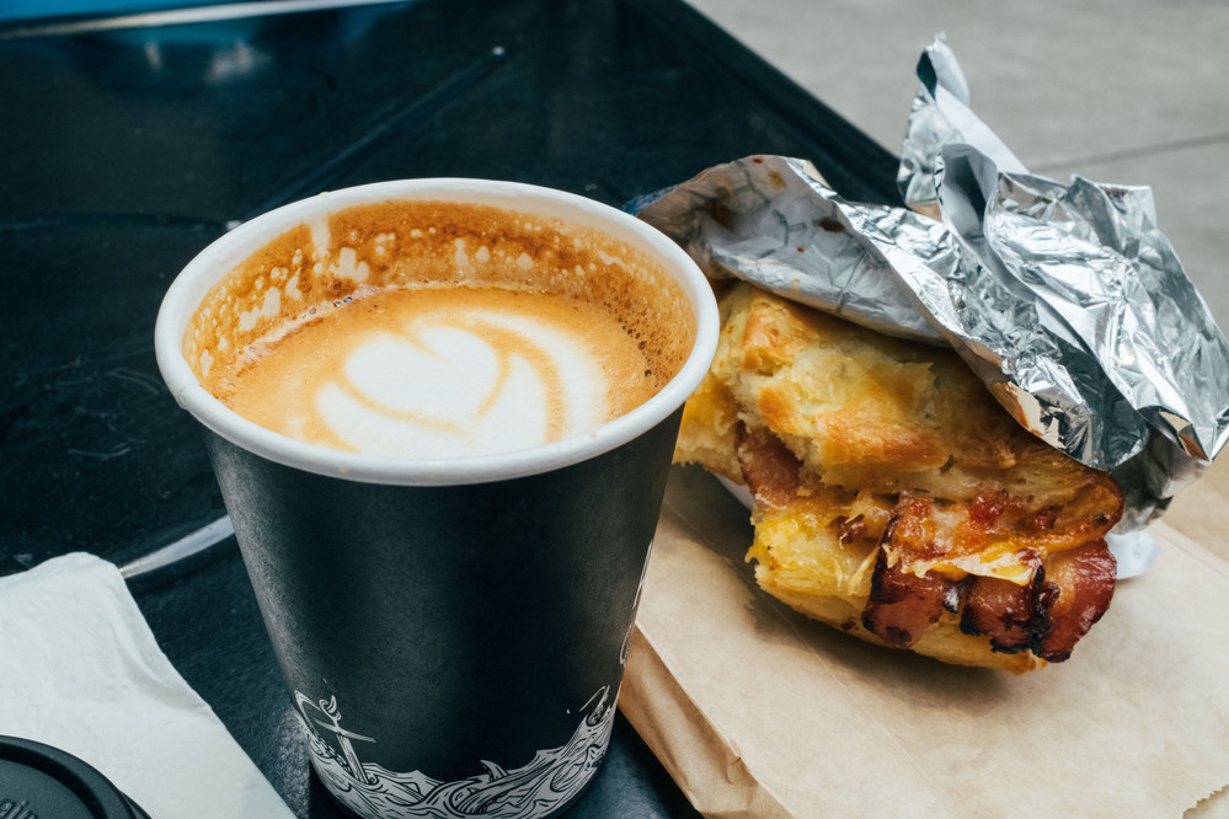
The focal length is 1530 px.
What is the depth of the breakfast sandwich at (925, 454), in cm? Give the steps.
Endpoints: (680, 425), (1116, 572)
Actual size ≈ 10.1 cm
Size in pixels = sqrt((1116 - 680)^2 + (572 - 425)^2) = 460 px
Distance from the camera = focal length * actual size / size in pixels = 1530 * 10.1 / 460 = 33.6 cm
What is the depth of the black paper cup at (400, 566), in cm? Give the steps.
Endpoints: (436, 178), (436, 818)
Actual size ≈ 11.2 cm
Size in pixels = 818 - 178 = 640 px
Distance from the camera = focal length * actual size / size in pixels = 1530 * 11.2 / 640 = 26.8 cm
